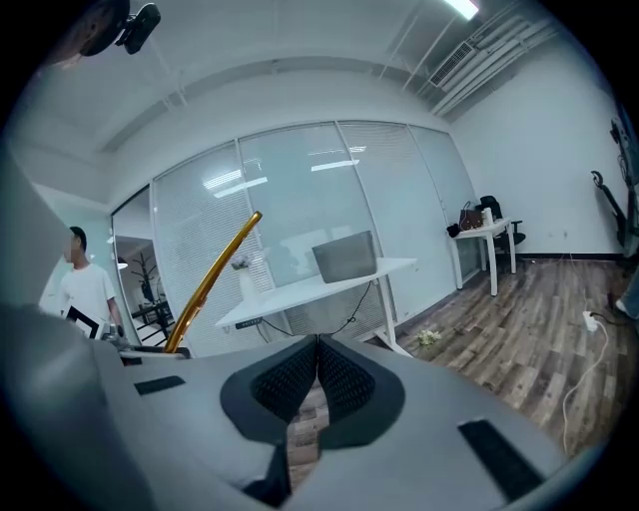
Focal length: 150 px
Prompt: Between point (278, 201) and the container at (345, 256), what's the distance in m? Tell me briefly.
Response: My estimate is 0.86 m.

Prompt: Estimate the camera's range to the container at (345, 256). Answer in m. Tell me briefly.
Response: 0.82 m.

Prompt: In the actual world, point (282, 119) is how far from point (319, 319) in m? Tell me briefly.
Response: Close to 2.15 m.

